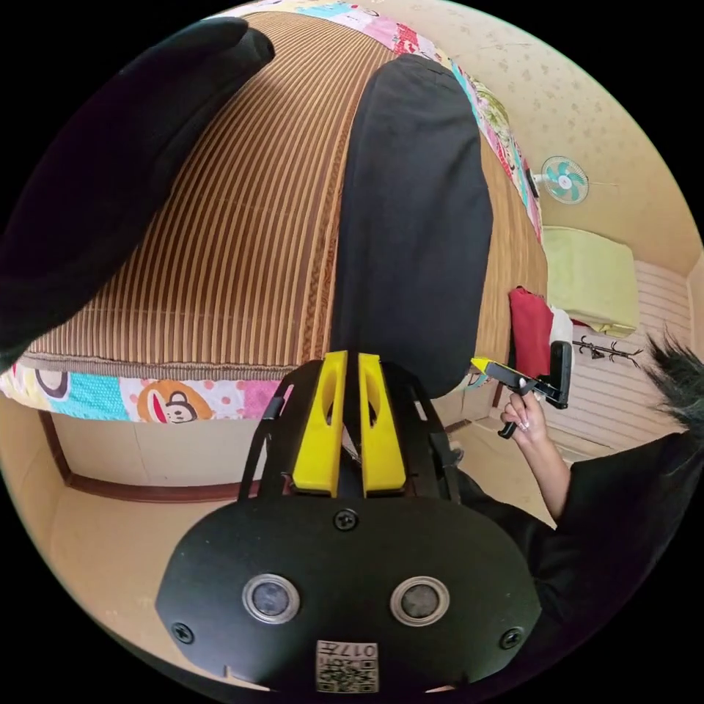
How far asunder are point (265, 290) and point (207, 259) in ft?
0.174

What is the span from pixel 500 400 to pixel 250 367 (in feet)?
8.768

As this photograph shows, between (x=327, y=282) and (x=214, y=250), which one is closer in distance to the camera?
(x=214, y=250)

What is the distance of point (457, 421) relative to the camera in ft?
5.447

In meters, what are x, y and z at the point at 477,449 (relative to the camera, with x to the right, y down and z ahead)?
(0.932, 0.678, 1.323)

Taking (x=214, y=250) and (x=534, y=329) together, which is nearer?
(x=214, y=250)

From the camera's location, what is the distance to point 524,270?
0.559 metres

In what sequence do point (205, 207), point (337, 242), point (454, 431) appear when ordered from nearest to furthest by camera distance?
point (205, 207)
point (337, 242)
point (454, 431)

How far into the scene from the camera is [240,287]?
0.141 m

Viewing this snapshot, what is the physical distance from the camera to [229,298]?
0.138 metres

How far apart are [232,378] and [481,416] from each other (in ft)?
7.993

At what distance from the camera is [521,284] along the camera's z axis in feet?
1.802

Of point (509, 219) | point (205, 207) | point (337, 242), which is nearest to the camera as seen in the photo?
point (205, 207)

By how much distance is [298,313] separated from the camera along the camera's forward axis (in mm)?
175

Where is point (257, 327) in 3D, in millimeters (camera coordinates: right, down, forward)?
(-79, -26, 156)

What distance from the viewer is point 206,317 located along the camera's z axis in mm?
130

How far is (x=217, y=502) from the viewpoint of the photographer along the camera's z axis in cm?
69.9

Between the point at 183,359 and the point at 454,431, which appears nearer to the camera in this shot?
the point at 183,359

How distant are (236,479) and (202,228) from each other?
106.1 cm

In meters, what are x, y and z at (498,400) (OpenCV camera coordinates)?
(1.699, 0.487, 2.081)

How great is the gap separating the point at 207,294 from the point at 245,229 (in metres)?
0.059

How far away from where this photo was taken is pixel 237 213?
124 mm

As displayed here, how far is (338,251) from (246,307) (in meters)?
0.098
